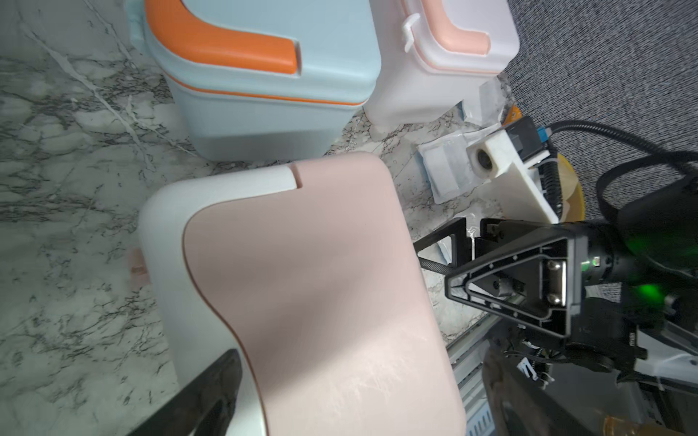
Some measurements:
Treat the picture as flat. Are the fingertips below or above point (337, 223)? below
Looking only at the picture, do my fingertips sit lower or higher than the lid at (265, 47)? lower
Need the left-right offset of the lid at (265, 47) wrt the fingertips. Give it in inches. left: 2.2in
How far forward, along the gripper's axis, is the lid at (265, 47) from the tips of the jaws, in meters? 0.117m
